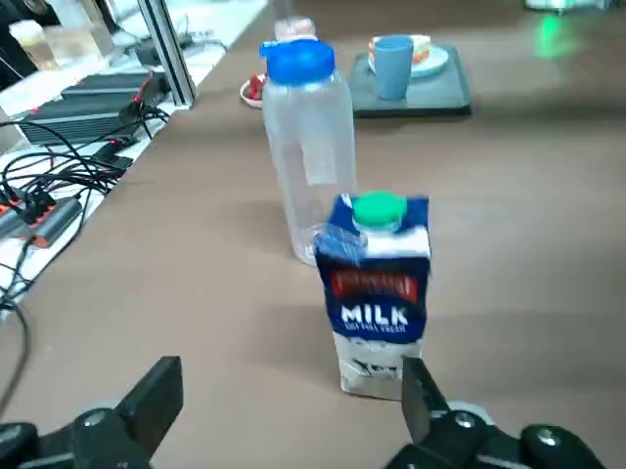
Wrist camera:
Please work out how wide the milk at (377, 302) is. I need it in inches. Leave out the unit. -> 2.7
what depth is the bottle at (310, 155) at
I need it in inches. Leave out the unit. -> 15.0
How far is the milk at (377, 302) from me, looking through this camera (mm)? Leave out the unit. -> 262
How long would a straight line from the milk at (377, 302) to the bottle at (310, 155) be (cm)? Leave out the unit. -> 18.1
